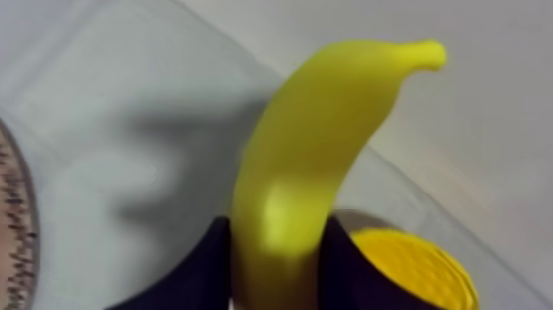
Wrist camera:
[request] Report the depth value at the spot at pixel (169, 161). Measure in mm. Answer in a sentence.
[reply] The spot at pixel (169, 161) lies at roughly 354 mm from the camera.
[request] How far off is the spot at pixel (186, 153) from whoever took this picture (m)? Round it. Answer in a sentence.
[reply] The spot at pixel (186, 153) is at a depth of 0.36 m.
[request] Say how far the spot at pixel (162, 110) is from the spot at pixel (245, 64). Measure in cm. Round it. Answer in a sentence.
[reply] Taking depth into account, the spot at pixel (162, 110) and the spot at pixel (245, 64) are 10 cm apart.
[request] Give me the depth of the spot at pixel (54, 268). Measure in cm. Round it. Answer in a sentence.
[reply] The range from the camera to the spot at pixel (54, 268) is 30 cm.
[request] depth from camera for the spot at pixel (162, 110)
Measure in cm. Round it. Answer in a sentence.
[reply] The spot at pixel (162, 110) appears at a camera distance of 36 cm.
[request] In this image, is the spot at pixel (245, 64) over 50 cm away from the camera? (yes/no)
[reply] no
